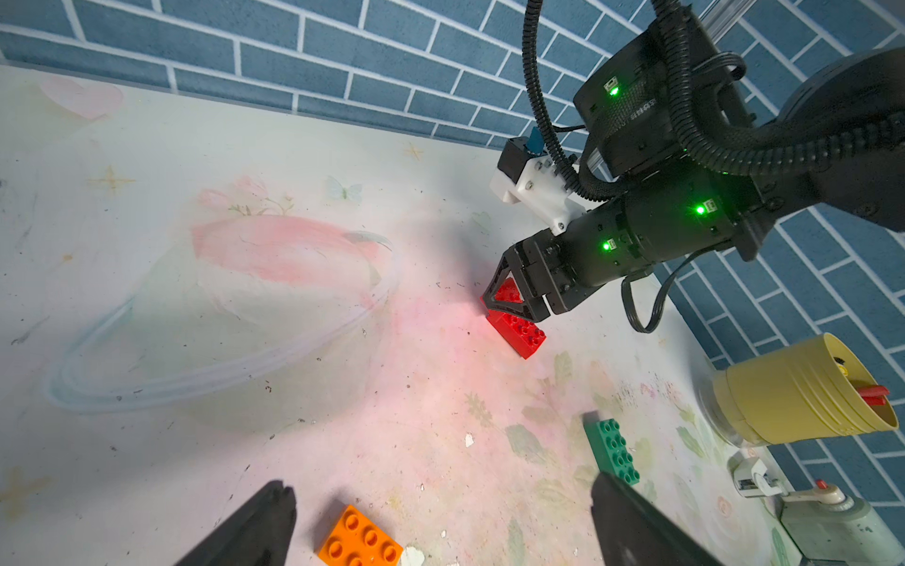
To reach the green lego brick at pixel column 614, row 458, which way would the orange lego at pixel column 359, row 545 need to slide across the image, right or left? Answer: right
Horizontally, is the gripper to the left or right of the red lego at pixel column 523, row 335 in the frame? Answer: left
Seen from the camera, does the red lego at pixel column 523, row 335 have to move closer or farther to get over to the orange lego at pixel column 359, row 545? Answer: closer
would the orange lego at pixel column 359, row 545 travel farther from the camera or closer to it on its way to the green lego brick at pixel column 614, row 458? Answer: farther
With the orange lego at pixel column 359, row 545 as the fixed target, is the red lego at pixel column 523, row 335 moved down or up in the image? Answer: down
